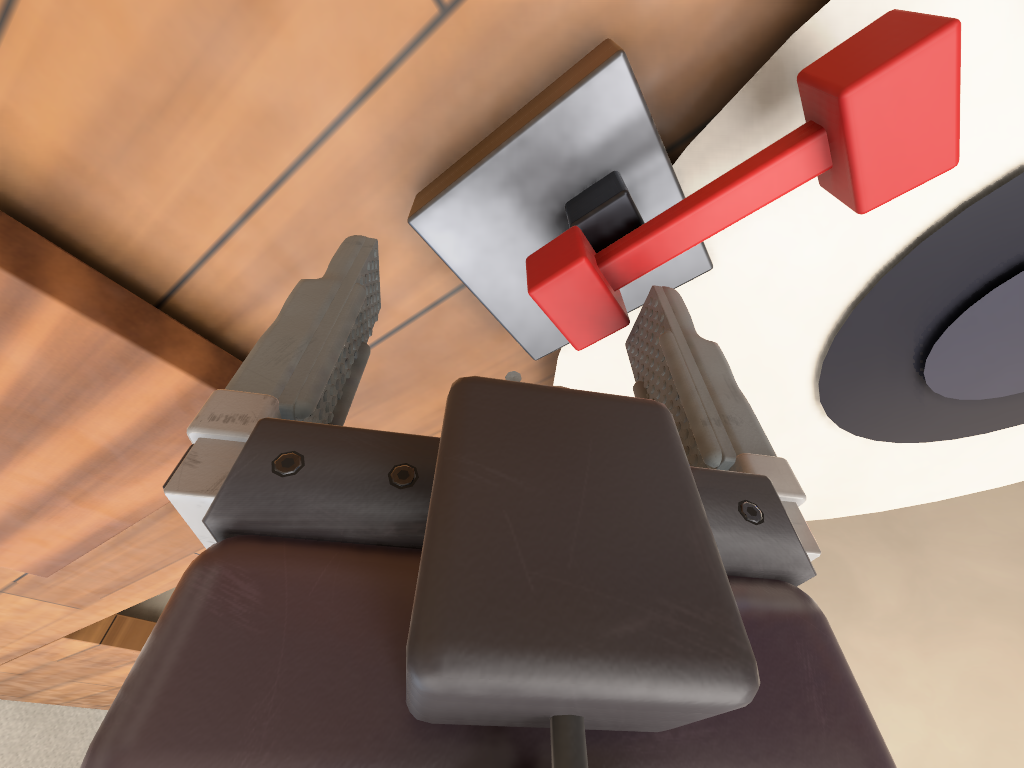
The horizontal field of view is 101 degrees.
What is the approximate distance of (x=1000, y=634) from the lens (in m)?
1.337

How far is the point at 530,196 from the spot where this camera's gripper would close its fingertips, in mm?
47

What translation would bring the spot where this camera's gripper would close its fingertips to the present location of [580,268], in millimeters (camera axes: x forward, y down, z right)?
(-12, -7, 22)

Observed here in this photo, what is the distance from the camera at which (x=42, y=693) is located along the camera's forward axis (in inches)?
41.08

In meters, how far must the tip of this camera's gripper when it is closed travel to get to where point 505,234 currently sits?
0.043

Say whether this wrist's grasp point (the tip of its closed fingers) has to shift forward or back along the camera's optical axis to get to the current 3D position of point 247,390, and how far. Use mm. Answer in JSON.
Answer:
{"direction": "back", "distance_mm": 68}

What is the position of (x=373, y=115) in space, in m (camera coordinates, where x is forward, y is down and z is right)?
(0.175, -0.111, -0.057)

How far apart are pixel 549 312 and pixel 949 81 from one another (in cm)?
11.7

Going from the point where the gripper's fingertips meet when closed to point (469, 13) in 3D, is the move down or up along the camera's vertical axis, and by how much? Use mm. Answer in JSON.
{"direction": "up", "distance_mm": 101}

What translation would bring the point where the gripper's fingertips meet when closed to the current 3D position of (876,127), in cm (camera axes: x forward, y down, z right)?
(-4.4, -3.5, 9.5)

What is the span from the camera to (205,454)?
7.6 centimetres

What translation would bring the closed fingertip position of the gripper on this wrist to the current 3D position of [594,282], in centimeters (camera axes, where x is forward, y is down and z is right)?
(-0.8, -0.3, 2.8)

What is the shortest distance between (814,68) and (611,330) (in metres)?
0.092

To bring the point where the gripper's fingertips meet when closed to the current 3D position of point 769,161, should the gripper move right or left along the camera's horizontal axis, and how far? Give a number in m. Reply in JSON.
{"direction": "right", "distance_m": 0.077}

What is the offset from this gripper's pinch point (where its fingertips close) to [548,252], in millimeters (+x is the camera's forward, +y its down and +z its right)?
(1, -16, 13)

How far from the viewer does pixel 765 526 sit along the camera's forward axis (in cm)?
7.4

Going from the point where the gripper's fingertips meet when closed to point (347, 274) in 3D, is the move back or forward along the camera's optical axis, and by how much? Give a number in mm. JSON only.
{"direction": "back", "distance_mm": 33}

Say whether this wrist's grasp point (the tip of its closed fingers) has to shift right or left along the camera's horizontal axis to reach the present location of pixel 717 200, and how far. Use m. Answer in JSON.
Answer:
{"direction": "right", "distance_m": 0.065}

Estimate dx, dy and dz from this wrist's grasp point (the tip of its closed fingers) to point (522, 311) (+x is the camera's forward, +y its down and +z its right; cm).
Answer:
(5.7, -0.4, 0.5)
